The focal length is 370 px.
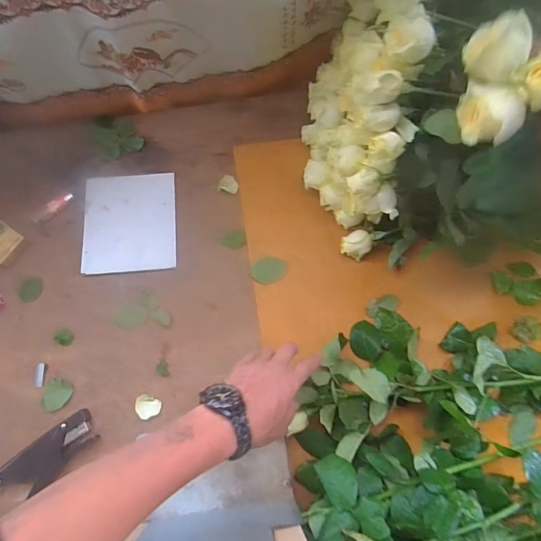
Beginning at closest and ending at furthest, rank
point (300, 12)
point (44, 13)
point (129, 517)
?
point (129, 517)
point (44, 13)
point (300, 12)

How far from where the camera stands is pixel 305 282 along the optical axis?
602 mm

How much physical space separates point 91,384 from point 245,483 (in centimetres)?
26.3

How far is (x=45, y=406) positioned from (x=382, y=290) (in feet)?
1.781

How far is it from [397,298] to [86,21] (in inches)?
24.46

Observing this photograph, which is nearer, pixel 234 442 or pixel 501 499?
pixel 234 442

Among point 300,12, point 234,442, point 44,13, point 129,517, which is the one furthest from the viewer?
point 300,12

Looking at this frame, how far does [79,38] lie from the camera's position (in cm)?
51.8

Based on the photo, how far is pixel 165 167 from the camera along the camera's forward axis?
63.4 centimetres

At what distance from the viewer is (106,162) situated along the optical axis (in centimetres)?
63.3

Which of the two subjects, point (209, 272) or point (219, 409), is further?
point (209, 272)

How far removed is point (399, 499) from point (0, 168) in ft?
2.663

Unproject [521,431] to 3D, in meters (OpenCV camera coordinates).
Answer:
(0.352, 0.228, 0.576)

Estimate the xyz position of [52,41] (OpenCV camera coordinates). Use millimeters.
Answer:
(-328, -343, 514)

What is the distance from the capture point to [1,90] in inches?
22.50

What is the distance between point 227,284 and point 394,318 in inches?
10.38

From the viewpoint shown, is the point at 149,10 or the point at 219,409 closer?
the point at 219,409

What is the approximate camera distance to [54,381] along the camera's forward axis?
53.0 cm

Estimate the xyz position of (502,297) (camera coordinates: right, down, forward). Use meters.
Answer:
(0.354, 0.041, 0.616)

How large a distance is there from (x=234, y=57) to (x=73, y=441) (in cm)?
64.3

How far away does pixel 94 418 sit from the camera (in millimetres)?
523

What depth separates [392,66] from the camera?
45.2 centimetres

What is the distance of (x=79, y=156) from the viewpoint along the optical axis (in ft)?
2.079
